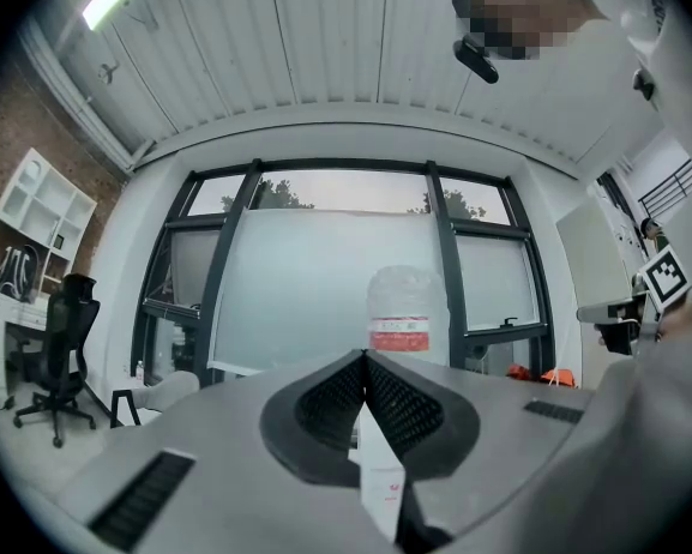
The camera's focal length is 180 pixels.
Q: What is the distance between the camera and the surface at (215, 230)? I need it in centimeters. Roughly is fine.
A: About 141 centimeters from the camera.
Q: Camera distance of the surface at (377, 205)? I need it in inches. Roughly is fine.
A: 55 inches from the camera.
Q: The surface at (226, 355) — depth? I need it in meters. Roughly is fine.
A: That's 1.12 meters.
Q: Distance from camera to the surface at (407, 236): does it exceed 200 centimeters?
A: no
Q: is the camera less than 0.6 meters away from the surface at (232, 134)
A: no
